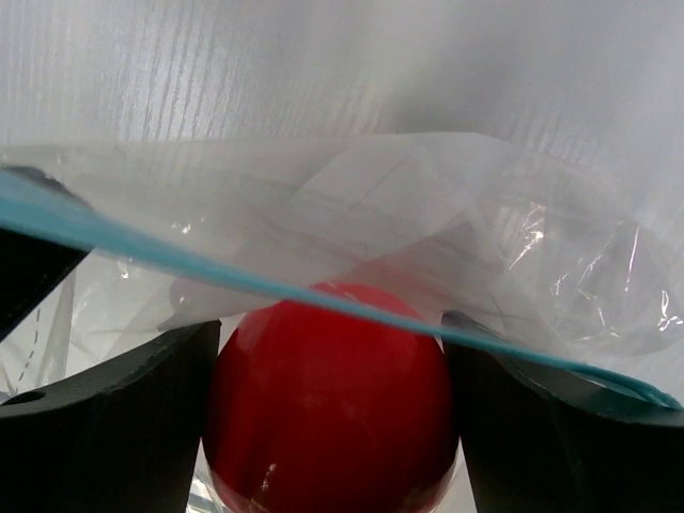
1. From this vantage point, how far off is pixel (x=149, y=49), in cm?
15.1 cm
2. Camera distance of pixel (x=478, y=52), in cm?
13.7 cm
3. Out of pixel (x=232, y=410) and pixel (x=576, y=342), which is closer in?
Pixel (x=232, y=410)
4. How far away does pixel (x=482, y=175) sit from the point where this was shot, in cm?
14.8 cm
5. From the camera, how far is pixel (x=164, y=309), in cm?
18.5 cm
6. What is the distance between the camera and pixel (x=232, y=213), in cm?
16.7 cm
